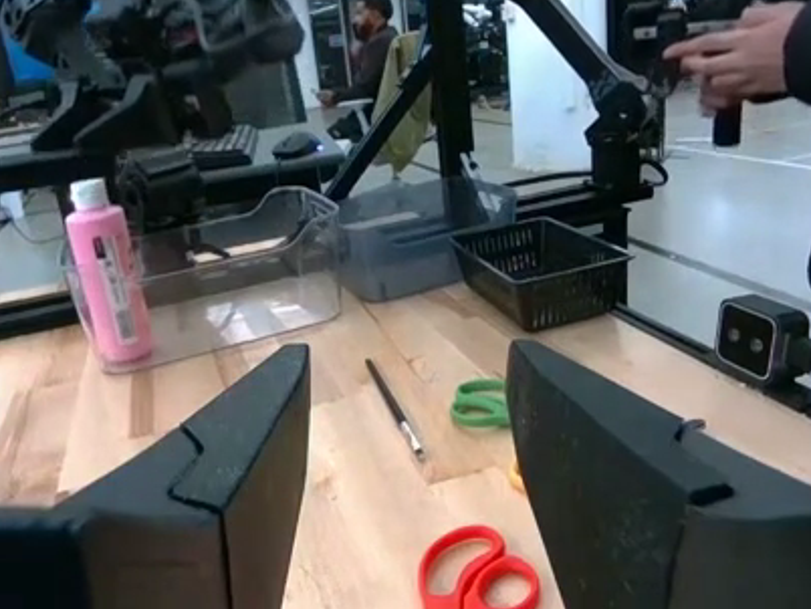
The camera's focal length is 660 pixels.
Question: Could you estimate how far the pink squeeze bottle @ (x=95, y=224) is from the camera in cm?
Answer: 55.2 centimetres.

Question: Please tell me how long the pink squeeze bottle @ (x=95, y=224) is. I need it in cm.
Answer: 16.6 centimetres.

Question: Does a 2 centimetres opening suffice to grasp the pink squeeze bottle @ (x=95, y=224) across its width? Return a boolean.
Answer: False

